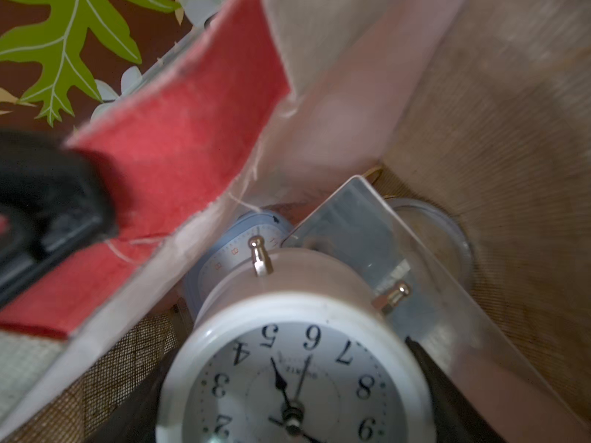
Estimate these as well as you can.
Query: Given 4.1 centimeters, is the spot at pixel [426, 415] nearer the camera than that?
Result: no
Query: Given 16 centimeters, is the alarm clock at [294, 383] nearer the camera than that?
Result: yes
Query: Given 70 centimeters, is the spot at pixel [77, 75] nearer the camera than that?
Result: yes
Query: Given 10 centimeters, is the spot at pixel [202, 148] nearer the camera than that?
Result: yes
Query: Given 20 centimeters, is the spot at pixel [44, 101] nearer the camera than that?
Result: no
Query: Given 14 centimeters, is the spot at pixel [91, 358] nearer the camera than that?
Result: yes
